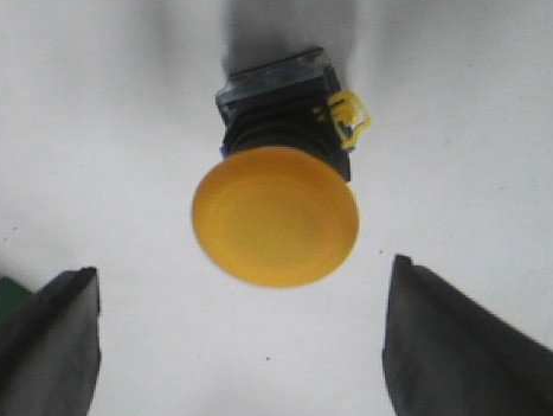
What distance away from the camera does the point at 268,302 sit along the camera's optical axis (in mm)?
237

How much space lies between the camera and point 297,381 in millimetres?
260

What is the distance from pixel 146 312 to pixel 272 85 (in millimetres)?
132

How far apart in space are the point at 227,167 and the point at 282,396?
17.2cm

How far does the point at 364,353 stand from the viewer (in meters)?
0.247

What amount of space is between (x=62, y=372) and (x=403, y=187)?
0.450 feet

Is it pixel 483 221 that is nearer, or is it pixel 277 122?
pixel 277 122

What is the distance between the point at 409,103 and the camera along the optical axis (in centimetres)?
18.6

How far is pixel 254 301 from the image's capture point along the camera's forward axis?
23.7cm

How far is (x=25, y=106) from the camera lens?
19.8 cm

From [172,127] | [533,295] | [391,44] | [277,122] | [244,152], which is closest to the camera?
[244,152]

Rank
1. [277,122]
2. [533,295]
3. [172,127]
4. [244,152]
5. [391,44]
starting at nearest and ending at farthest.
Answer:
1. [244,152]
2. [277,122]
3. [391,44]
4. [172,127]
5. [533,295]

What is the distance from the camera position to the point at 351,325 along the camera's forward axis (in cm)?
24.0

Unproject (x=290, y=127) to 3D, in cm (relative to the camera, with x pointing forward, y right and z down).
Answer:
(14.5, 0.4, -2.0)

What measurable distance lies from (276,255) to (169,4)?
90mm

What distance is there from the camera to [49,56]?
18.6cm

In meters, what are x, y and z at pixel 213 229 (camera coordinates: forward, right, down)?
(0.130, -0.014, 0.005)

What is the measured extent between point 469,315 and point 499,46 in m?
0.108

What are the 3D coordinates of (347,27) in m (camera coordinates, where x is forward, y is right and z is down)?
(0.174, 0.021, -0.054)

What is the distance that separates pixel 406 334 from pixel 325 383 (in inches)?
6.13

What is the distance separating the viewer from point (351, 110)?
0.169m

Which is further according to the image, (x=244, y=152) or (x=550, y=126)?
(x=550, y=126)

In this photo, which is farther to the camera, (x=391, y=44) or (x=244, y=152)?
(x=391, y=44)
